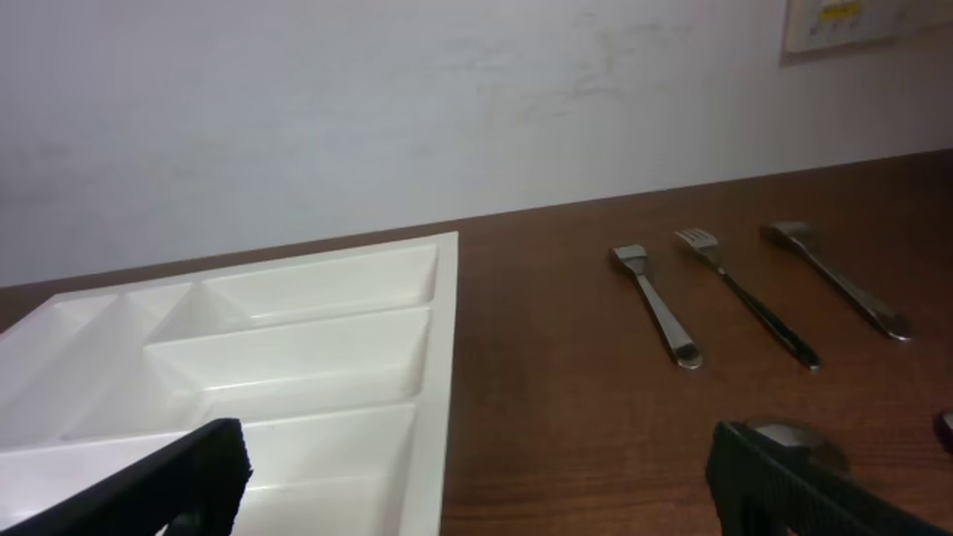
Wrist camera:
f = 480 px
1. Is the container at <447, 343> on the gripper's right or left side?
Should be left.
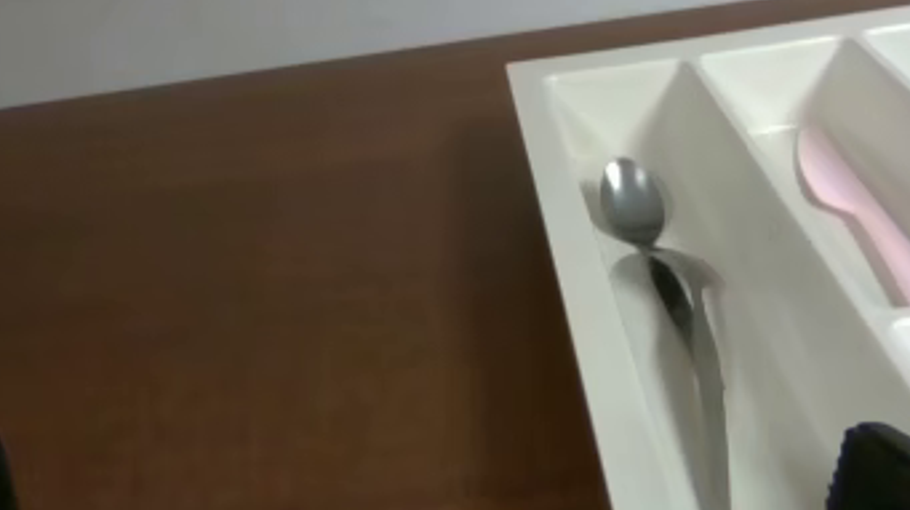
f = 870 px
2. Is the spoon at <679, 308> on the gripper's right or left side?
Should be right.
